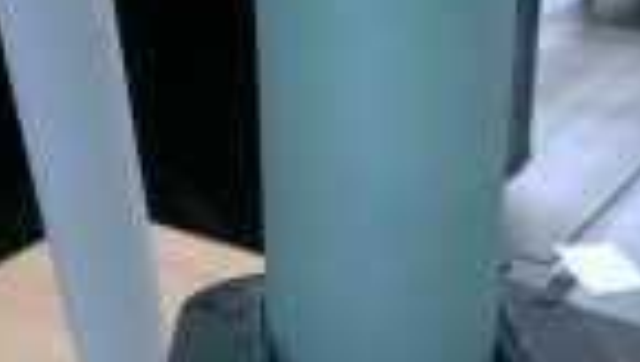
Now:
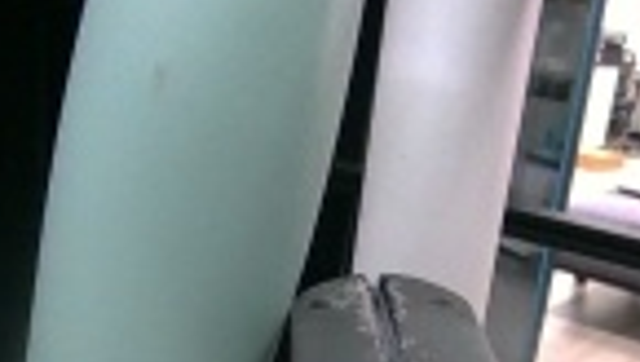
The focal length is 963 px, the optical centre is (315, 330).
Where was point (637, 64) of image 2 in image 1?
out of view
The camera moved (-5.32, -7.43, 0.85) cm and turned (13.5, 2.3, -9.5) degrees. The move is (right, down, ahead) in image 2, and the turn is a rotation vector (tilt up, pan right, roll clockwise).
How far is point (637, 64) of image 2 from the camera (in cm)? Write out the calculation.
In image 1: out of view, so can't triangulate
Estimated depth: about 510.6 cm
